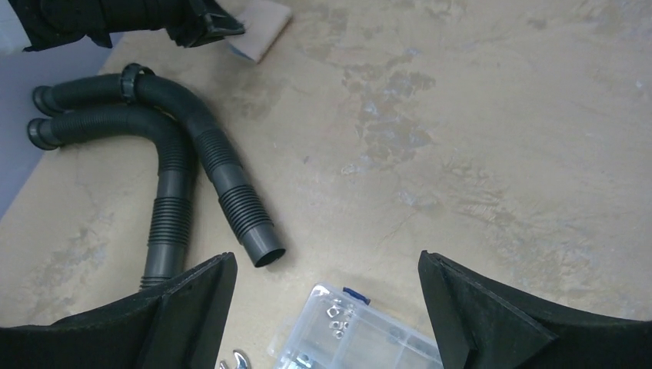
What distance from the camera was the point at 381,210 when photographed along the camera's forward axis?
0.390 metres

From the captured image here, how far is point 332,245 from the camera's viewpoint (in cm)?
39.0

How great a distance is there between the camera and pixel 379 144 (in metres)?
0.421

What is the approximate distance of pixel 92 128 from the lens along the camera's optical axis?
1.691ft

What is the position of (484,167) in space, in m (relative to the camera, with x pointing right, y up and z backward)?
(0.173, 0.024, -0.378)

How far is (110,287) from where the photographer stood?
448 mm

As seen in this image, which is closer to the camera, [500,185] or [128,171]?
[500,185]

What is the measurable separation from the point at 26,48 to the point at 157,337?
363 millimetres

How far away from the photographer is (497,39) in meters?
0.431

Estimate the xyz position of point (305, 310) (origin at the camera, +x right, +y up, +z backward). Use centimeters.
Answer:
(-2.6, -12.1, -32.9)

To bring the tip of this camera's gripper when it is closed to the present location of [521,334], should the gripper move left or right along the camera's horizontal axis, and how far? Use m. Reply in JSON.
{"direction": "right", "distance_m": 0.043}

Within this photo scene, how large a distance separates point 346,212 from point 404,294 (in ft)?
0.370

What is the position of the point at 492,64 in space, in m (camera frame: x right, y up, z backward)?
(0.204, 0.157, -0.420)

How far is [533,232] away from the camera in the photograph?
0.341m

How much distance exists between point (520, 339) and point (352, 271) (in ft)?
1.015

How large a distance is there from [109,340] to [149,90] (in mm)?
516

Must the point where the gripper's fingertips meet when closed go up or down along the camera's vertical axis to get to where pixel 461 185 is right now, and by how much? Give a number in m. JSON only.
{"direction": "up", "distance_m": 0.039}

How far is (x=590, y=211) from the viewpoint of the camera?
0.335 meters

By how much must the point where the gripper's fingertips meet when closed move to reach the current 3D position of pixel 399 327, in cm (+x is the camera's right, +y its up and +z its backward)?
(6.4, -9.2, -15.9)

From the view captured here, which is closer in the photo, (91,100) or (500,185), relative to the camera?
(500,185)

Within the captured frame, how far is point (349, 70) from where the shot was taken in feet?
1.555

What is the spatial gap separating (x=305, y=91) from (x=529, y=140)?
11.60 inches

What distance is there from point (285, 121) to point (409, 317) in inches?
11.71

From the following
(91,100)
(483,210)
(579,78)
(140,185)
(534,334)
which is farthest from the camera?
(91,100)

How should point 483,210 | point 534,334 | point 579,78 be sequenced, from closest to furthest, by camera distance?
point 534,334 → point 483,210 → point 579,78

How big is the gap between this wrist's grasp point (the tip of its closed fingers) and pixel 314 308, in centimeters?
20.8

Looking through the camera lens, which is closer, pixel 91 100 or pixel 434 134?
pixel 434 134
